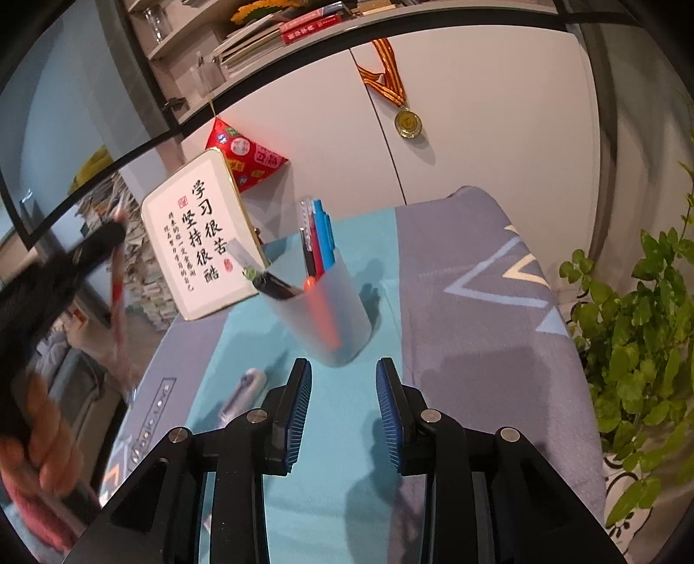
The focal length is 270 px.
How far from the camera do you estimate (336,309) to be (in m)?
0.210

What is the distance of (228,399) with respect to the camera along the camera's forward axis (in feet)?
0.799

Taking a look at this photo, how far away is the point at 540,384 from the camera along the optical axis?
0.158m

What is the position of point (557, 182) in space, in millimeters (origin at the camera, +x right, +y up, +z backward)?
(508, 271, -442)

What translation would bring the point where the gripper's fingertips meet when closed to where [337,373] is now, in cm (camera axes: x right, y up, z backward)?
(-0.8, -3.6, -11.4)

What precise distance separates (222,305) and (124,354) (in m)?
0.279

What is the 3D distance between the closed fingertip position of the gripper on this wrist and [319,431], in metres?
0.111

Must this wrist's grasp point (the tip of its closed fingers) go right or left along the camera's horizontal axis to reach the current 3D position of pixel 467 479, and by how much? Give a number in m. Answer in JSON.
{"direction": "right", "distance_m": 0.029}

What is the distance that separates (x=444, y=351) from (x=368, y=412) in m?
0.083

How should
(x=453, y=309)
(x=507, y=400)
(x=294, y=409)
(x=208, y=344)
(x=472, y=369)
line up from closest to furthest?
(x=294, y=409)
(x=507, y=400)
(x=472, y=369)
(x=453, y=309)
(x=208, y=344)

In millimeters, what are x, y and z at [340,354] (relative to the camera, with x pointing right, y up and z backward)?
(-4, -53, -237)

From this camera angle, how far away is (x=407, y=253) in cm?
33.0

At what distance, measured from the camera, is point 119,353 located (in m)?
0.117

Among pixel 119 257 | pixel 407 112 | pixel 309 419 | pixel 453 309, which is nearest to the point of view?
pixel 119 257

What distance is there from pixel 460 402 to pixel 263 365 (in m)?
0.207

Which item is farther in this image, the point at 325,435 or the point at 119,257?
the point at 325,435

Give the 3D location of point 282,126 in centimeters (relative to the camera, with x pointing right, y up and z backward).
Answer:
(-14.1, 38.4, -50.4)

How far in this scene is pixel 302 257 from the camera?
23.7 cm

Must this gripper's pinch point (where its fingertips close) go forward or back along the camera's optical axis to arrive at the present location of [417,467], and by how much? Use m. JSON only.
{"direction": "back", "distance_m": 0.062}

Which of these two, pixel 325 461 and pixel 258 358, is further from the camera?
pixel 258 358

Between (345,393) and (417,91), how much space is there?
544 millimetres

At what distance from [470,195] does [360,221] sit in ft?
0.642

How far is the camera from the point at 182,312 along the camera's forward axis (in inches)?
15.82

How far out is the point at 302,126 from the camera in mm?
501

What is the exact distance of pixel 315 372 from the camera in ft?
0.831

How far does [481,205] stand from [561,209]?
1.237 ft

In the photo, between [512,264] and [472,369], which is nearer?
[472,369]
